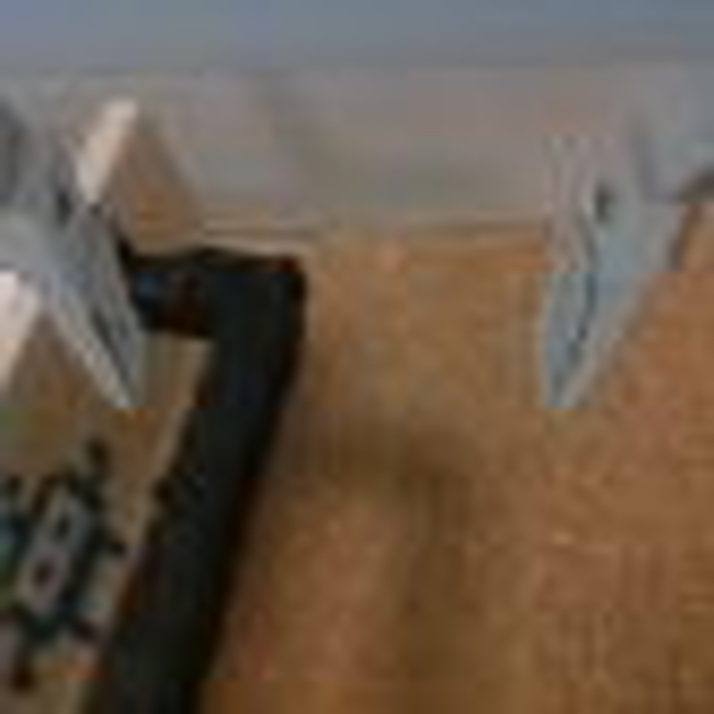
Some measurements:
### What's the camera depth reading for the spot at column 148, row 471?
About 37.6 cm

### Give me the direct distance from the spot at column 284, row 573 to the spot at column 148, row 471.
About 9.2 cm

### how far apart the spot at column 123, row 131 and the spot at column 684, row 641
About 30.6 cm

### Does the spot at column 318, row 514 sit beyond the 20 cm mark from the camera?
Yes

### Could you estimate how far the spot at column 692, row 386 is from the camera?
About 43.9 cm

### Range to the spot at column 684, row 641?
About 37.2 cm

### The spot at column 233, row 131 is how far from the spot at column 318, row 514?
About 21.1 cm

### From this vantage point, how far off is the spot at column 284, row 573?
About 42.7 cm

